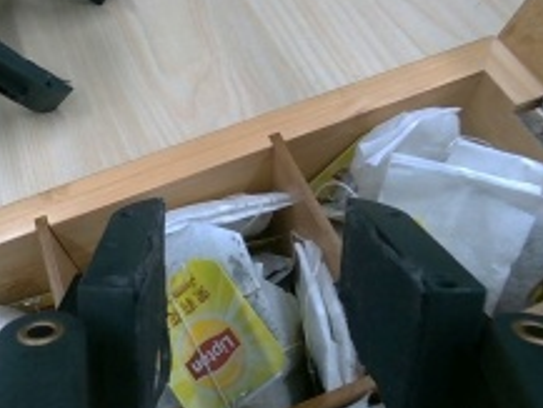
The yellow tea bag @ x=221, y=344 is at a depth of 4.8 inches.
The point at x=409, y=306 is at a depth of 3.1 inches.
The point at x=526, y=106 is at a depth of 6.6 inches.
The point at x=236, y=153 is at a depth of 6.1 inches.
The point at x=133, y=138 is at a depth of 9.9 inches.
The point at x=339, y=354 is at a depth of 5.3 inches.
